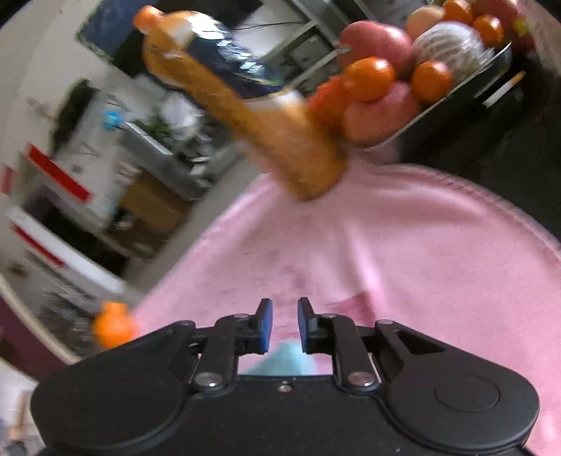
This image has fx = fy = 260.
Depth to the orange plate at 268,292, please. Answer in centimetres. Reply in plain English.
I can't tell, because I don't see any orange plate.
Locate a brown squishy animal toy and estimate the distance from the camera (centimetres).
I can't tell, because I don't see any brown squishy animal toy.
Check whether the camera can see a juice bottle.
yes
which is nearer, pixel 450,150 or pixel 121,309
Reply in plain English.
For pixel 450,150 versus pixel 121,309, closer to the camera is pixel 450,150.
